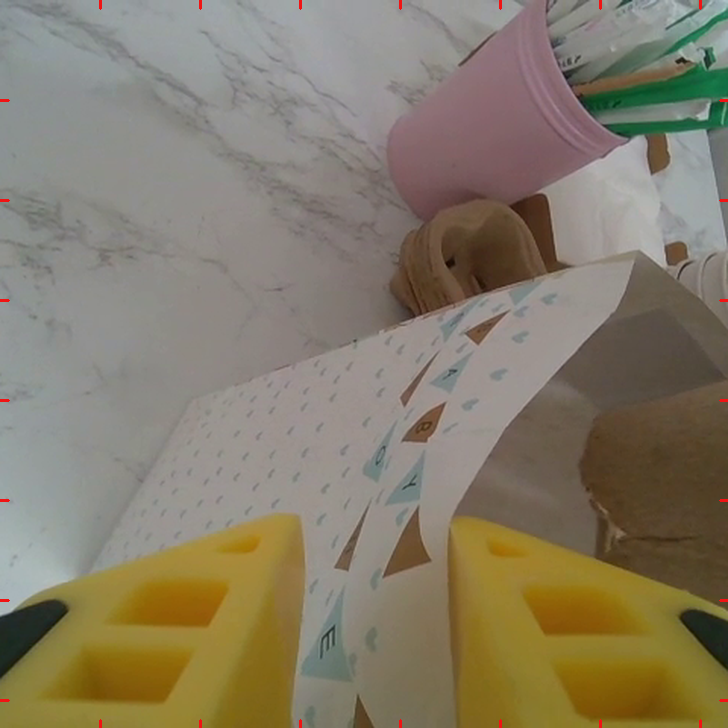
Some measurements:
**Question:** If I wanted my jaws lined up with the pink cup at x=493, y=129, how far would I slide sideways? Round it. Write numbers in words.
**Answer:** seven centimetres to the right

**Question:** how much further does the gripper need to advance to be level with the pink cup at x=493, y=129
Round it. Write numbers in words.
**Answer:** thirty-four centimetres

